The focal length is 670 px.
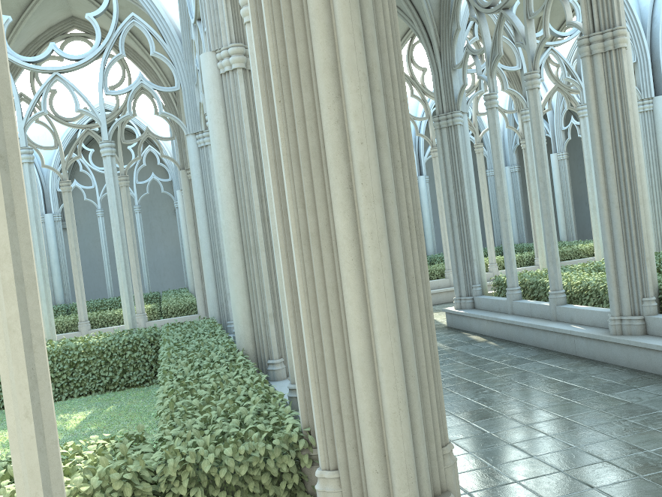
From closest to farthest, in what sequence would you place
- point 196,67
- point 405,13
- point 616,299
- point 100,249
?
point 616,299, point 196,67, point 405,13, point 100,249

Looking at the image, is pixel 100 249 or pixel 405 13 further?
pixel 100 249

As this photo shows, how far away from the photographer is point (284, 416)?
13.7 ft

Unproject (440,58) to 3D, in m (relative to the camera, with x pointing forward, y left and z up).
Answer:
(12.55, -2.06, 3.58)

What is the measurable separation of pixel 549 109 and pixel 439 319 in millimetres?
7870

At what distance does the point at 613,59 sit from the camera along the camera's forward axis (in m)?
8.01

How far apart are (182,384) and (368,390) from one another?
2622 millimetres

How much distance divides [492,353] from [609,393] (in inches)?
114

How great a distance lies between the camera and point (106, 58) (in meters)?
11.2

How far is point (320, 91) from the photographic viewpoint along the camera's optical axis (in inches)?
127

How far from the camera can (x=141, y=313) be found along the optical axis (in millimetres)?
15667

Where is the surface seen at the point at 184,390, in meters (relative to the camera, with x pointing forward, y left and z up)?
(5.45, 1.20, -1.16)

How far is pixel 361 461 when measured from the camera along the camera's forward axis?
10.7 ft

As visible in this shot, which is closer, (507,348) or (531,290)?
(507,348)

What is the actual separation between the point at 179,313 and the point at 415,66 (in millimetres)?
8831

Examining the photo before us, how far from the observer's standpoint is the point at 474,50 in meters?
11.6

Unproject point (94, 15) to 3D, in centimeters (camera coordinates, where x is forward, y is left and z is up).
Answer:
(1111, 393, 387)

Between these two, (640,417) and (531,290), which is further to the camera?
(531,290)

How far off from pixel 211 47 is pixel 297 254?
4.36m

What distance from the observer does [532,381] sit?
7.90m

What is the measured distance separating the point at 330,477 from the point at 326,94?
6.19ft

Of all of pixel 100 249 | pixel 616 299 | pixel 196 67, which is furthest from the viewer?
pixel 100 249

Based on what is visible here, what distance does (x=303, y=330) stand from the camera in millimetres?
3377
